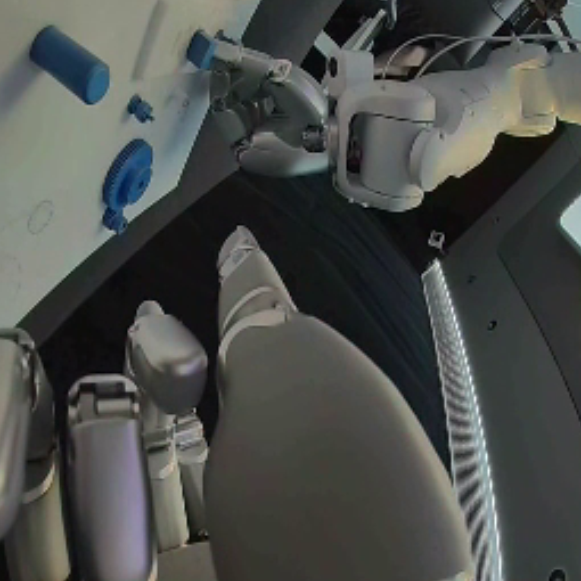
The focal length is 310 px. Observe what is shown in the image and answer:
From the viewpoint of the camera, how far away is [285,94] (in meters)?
0.276

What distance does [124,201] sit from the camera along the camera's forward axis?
26.1 cm

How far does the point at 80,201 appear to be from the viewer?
21.3cm

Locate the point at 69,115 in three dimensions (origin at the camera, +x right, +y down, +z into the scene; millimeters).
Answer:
(-126, -91, 145)

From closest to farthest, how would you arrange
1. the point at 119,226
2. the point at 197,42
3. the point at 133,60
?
the point at 133,60 < the point at 197,42 < the point at 119,226

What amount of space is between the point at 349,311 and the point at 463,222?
1.721 metres

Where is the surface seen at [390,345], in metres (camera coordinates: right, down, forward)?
(0.573, 0.234, 1.705)

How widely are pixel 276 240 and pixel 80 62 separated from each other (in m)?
1.285

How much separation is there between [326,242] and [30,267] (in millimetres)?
1591

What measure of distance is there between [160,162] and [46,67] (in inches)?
9.76

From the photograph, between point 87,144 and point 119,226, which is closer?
point 87,144

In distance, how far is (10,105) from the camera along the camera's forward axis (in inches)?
3.76

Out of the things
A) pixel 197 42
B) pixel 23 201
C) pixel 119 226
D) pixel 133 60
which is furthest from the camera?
pixel 119 226

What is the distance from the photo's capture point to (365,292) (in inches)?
69.69

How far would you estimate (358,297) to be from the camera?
1680mm

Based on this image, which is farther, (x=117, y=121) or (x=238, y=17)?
(x=238, y=17)

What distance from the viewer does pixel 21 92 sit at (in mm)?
98

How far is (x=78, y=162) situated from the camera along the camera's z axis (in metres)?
0.183

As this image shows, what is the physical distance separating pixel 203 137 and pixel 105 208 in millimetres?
221

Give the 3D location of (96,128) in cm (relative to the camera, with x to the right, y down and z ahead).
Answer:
(-13.2, -9.9, 18.3)

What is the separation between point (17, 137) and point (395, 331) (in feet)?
6.253

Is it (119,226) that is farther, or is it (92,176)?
(119,226)

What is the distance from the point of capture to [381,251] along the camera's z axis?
7.467 feet
